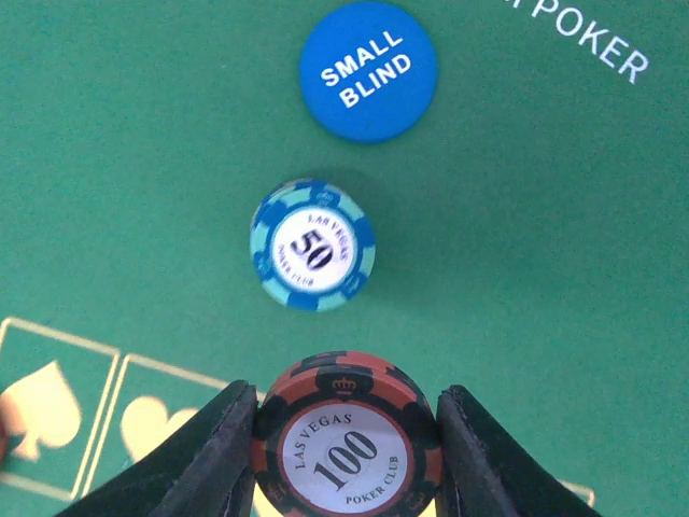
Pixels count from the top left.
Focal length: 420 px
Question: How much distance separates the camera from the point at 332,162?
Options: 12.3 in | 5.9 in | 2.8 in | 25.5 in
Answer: 5.9 in

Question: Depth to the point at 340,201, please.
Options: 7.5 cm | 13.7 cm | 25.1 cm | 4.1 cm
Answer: 13.7 cm

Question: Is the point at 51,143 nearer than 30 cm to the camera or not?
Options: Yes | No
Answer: Yes

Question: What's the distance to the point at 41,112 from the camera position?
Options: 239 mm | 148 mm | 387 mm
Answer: 148 mm

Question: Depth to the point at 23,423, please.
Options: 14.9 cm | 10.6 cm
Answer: 14.9 cm

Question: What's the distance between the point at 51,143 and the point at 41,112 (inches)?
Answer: 0.5 in.

